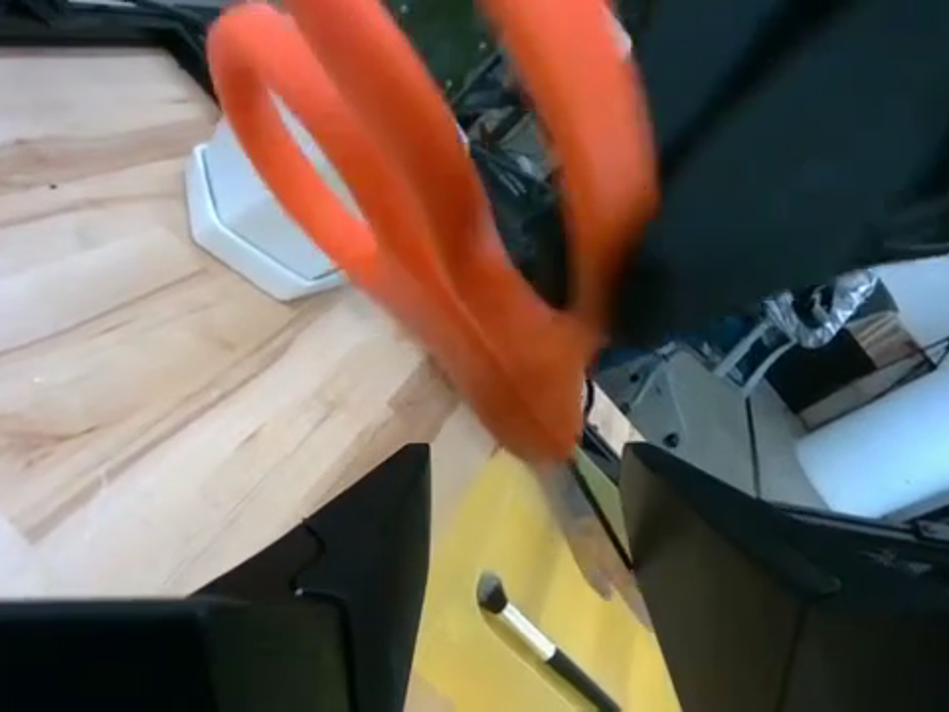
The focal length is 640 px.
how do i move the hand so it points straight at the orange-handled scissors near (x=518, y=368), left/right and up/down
left: 0.5 cm; up: 3.1 cm
